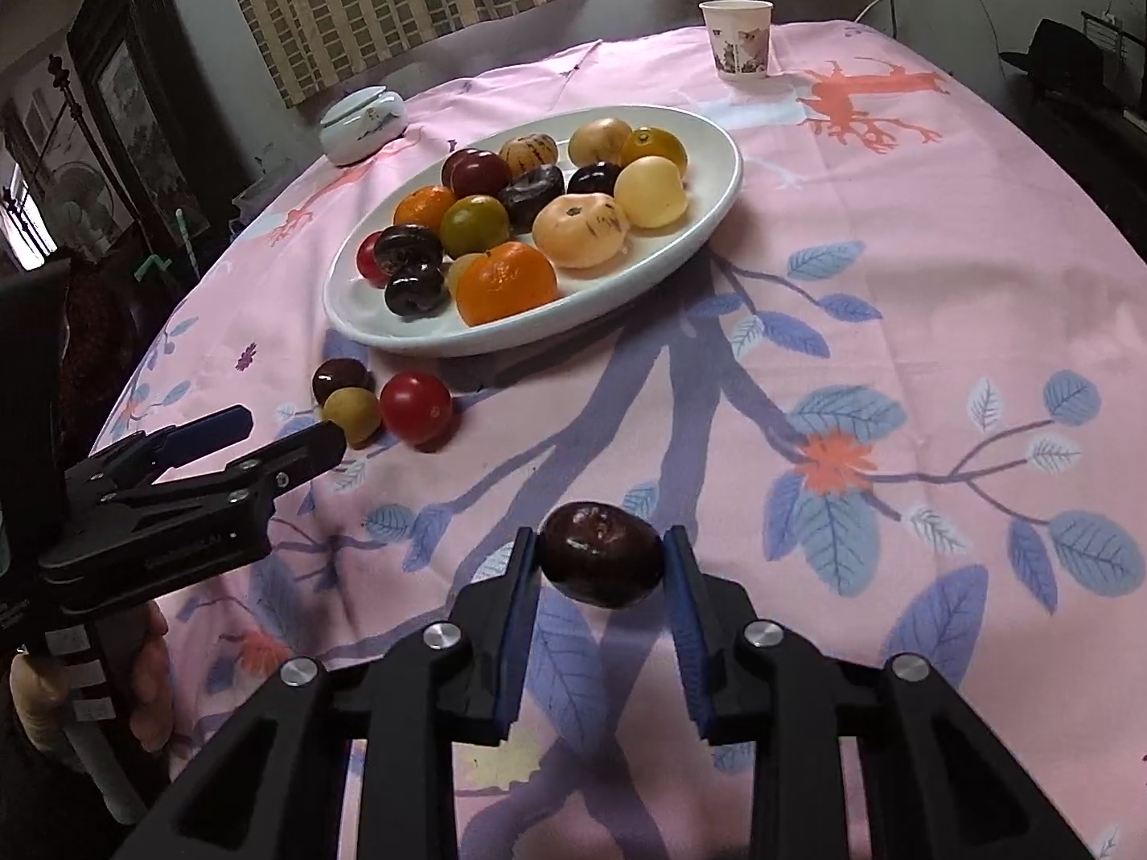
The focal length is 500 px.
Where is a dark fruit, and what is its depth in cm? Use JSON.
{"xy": [604, 557], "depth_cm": 11.0}
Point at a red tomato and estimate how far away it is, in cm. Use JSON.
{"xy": [417, 405], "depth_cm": 18.9}
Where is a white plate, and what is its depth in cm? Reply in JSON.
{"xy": [354, 306], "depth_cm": 25.8}
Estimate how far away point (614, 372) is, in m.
0.203
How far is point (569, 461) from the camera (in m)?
0.182
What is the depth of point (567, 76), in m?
0.516
